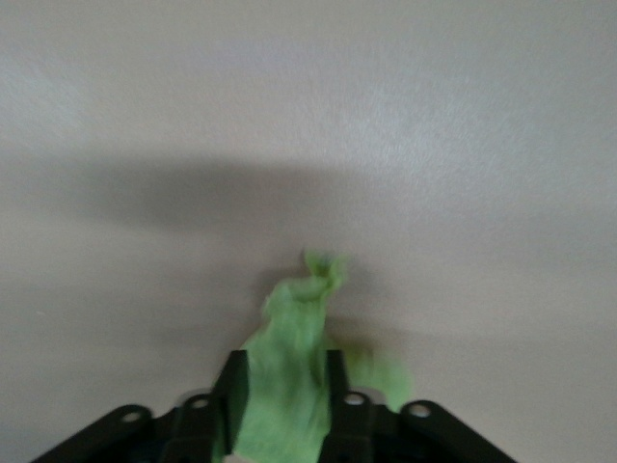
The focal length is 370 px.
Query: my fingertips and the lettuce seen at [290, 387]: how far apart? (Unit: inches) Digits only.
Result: 0.5
